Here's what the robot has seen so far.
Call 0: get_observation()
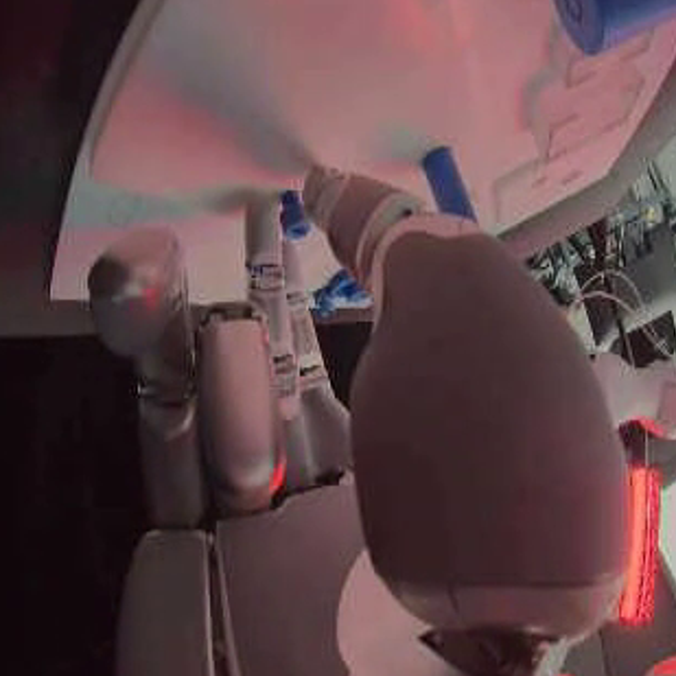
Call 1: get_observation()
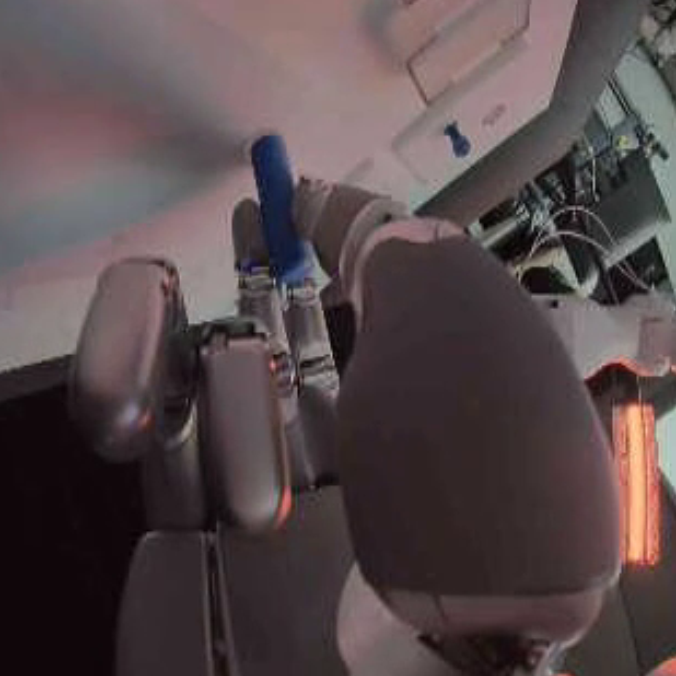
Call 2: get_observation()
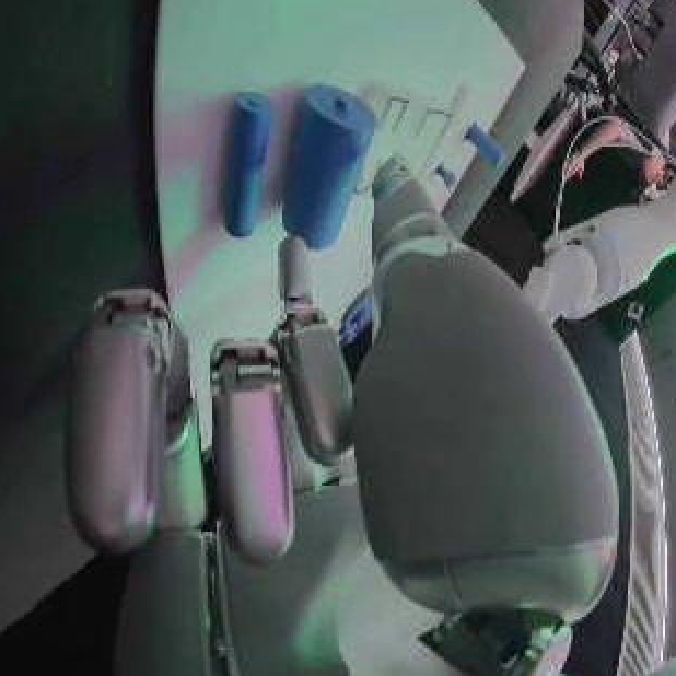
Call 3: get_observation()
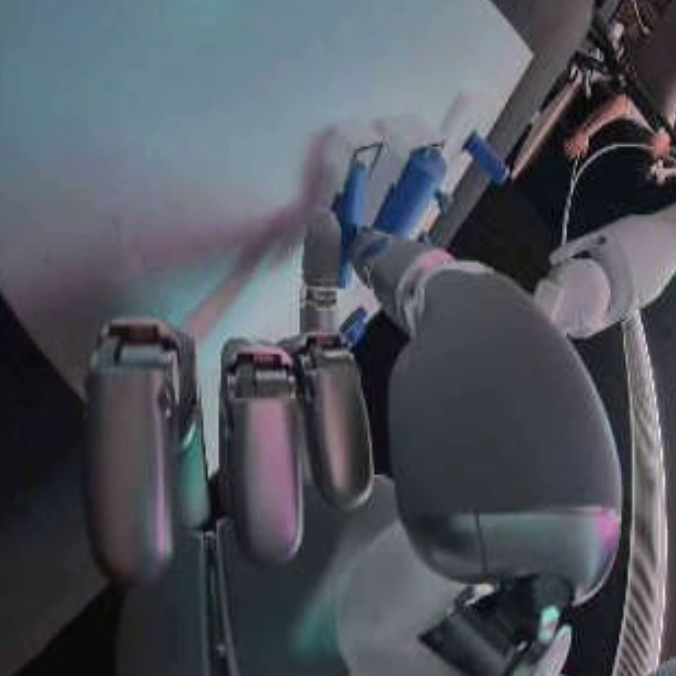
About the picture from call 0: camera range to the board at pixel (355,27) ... 6.8 centimetres
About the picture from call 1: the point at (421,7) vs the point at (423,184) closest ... The point at (421,7)
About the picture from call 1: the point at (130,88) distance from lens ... 6.7 centimetres
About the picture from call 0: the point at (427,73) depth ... 9.0 centimetres
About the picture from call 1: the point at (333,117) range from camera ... 13.2 centimetres
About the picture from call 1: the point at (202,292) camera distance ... 22.0 centimetres
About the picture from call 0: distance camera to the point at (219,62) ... 6.3 centimetres
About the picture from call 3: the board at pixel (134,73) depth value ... 4.2 centimetres
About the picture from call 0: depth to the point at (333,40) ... 6.9 centimetres
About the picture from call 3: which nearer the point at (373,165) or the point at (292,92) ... The point at (292,92)
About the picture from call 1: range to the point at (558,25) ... 11.7 centimetres
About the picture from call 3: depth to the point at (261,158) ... 8.7 centimetres
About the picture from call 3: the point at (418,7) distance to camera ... 7.8 centimetres
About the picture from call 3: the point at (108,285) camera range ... 7.0 centimetres
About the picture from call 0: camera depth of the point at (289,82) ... 7.7 centimetres
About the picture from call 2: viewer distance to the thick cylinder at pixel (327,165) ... 11.2 centimetres
